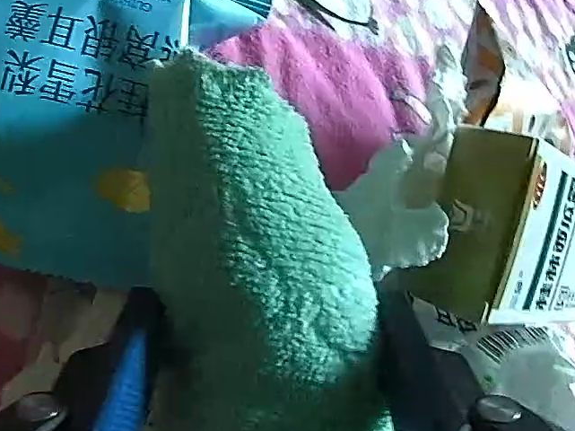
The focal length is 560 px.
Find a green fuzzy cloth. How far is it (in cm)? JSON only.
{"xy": [265, 269], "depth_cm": 10.2}
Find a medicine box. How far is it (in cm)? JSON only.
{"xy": [544, 233], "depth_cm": 14.0}
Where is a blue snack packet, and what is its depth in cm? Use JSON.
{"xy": [59, 126], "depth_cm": 14.5}
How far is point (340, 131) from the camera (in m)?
0.218
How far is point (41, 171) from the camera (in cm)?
14.3
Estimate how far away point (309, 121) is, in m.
0.215
